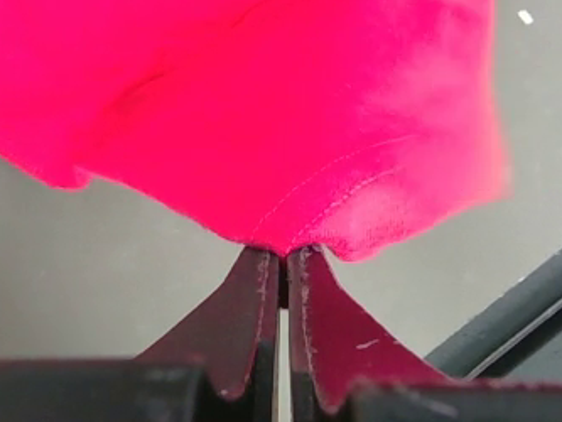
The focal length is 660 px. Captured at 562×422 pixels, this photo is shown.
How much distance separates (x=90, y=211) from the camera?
0.305 metres

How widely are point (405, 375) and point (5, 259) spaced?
0.300 meters

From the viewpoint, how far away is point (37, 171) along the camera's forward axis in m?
0.293

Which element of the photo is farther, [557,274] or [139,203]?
[557,274]

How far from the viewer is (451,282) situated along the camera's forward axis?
1.159 ft

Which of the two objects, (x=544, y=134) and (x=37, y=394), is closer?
(x=37, y=394)

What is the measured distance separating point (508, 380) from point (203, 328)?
0.062m

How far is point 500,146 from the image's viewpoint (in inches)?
13.35

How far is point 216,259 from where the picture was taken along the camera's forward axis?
32.4 centimetres

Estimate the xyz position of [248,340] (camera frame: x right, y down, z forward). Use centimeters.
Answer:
(-0.4, 1.7, 8.7)

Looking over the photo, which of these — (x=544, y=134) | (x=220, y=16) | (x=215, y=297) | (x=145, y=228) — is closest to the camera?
(x=215, y=297)

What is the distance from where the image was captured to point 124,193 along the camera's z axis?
306mm

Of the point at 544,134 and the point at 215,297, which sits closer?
the point at 215,297

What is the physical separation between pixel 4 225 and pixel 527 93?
263 millimetres

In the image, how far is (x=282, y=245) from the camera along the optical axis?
134 millimetres

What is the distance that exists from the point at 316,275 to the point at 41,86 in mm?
212

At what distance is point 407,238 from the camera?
1.116 ft

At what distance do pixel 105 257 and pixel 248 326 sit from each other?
23.4 cm

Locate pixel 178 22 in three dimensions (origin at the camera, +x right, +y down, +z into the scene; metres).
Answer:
(-0.046, -0.084, 0.289)

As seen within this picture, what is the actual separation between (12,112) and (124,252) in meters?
0.081

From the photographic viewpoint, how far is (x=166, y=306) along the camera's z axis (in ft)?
1.068

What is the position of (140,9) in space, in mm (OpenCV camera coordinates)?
(-62, -89, 284)

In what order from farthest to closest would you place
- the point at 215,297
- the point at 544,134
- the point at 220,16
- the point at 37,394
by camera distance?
1. the point at 544,134
2. the point at 220,16
3. the point at 215,297
4. the point at 37,394
